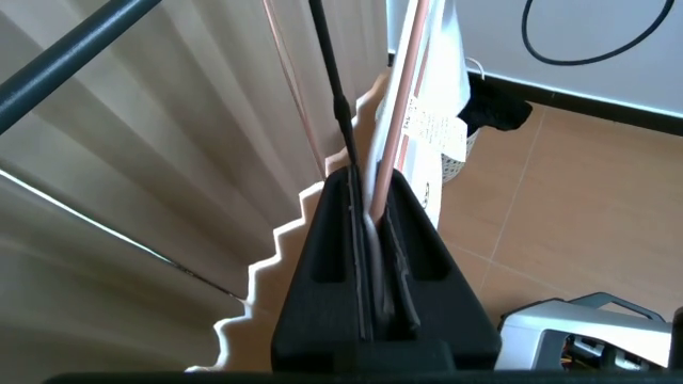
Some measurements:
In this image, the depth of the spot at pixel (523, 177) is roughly 139.0 centimetres.
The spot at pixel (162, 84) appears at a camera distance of 68.2 centimetres.
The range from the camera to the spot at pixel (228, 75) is 82.2 centimetres.
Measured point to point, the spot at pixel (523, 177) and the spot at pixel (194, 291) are 128.2 centimetres apart.
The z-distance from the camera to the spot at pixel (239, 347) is 126.3 centimetres.
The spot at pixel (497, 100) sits 116.2 centimetres from the camera.
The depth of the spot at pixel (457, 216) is 137.3 centimetres.
